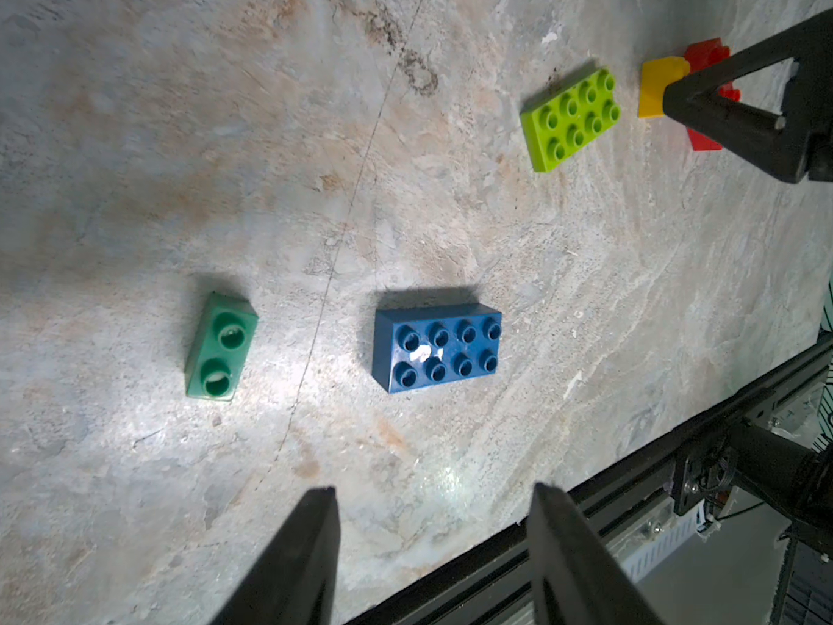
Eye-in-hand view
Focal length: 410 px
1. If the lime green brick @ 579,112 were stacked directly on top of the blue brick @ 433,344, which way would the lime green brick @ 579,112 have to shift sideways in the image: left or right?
Left
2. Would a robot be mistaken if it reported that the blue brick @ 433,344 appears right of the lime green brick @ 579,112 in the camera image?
Yes
